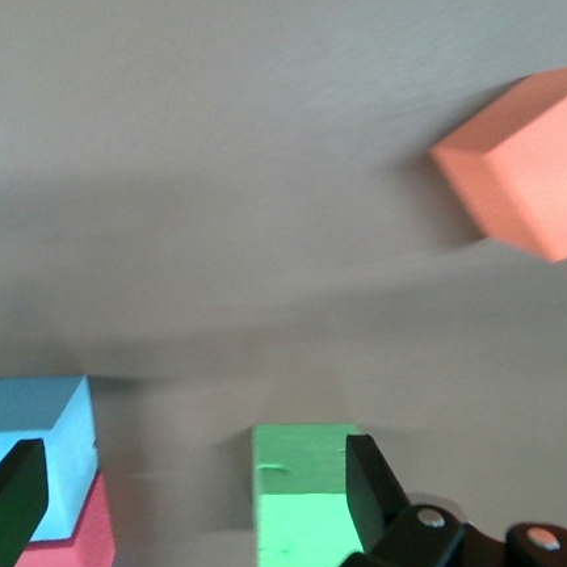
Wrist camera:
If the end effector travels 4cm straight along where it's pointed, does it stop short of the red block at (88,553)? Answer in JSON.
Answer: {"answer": true}
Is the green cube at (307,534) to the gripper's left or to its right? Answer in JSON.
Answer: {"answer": "right"}
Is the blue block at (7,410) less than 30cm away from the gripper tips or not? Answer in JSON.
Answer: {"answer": true}
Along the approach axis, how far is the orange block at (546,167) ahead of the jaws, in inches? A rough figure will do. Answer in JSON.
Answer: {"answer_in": 2}
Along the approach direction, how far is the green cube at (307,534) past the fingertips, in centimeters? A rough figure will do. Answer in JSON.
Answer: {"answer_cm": 7}
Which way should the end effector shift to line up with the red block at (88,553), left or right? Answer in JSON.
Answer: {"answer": "left"}
